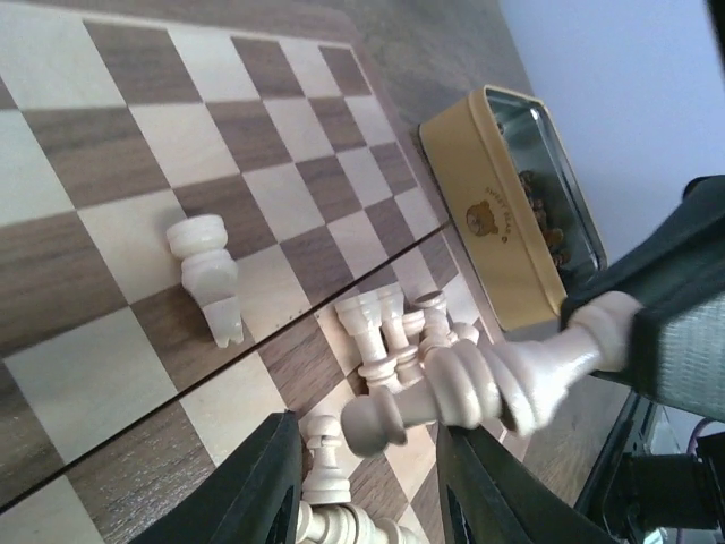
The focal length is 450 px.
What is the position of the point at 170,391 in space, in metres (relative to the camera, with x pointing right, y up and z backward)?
(-0.055, -0.032, -0.124)

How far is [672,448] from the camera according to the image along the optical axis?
63.6 centimetres

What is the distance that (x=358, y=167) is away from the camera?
0.745ft

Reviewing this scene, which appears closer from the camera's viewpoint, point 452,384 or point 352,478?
point 452,384

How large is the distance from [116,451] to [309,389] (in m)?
0.07

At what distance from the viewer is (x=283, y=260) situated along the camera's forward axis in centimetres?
17.0

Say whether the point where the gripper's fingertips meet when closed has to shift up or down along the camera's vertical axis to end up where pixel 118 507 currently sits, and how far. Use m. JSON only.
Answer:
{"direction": "down", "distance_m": 0.021}

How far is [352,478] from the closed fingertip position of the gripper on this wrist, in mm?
79

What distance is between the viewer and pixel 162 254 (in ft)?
0.44

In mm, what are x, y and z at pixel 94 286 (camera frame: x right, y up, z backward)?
(-73, -3, -118)

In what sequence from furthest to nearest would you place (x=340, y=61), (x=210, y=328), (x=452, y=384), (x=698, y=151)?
(x=698, y=151)
(x=340, y=61)
(x=210, y=328)
(x=452, y=384)

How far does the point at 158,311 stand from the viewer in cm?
12.8

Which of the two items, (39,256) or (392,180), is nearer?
(39,256)

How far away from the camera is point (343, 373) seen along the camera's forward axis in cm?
17.5

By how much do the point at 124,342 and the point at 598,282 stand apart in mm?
119

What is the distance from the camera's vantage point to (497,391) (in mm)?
76

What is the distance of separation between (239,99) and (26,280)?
108mm

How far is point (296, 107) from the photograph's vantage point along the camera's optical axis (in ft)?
0.68

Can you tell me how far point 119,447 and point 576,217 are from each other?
0.46m

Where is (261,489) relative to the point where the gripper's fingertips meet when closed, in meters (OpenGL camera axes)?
(-0.016, 0.003, 0.030)

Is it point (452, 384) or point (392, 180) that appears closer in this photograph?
point (452, 384)

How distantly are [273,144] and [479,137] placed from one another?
0.600 feet

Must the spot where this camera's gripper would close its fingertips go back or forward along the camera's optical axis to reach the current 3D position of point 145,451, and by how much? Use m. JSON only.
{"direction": "forward", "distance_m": 0.019}

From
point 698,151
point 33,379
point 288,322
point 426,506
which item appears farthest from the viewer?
point 698,151

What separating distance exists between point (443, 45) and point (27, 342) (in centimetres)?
46.3

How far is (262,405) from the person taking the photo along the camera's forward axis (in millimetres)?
144

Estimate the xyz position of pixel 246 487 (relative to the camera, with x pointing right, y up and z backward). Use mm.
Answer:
(-17, -30, -62)
